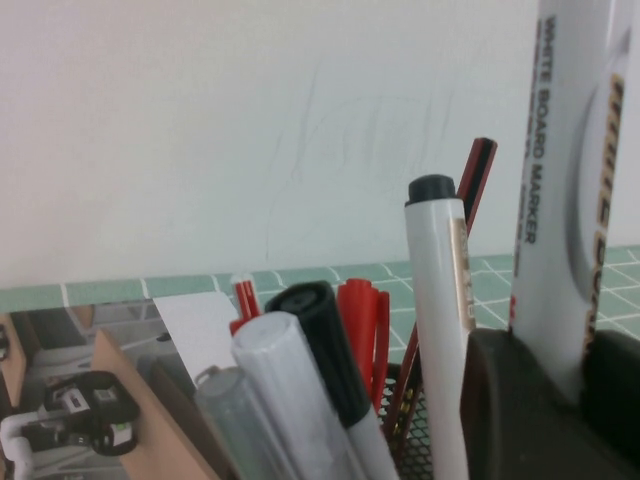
Seen from the camera, the dark-red pencil at [479, 175] lies at a depth of eighteen centimetres.
Looking through the camera, pixel [572, 263] is about ten centimetres away.
The distance from pixel [21, 28] to the dark-red pencil at [479, 175] is twenty-five centimetres.
The camera depth at pixel [125, 15] is thirty-three centimetres.
From the viewpoint of this photo, pixel [361, 21] is thirty-nine centimetres away.
A string stretched from pixel [348, 151] to pixel [125, 15] would measure seventeen centimetres.
In this photo, of pixel [185, 185] and pixel [366, 204], the one closer to the camera is pixel [185, 185].
From the camera's viewpoint, the closer of pixel [21, 28] and pixel [348, 151] is pixel [21, 28].
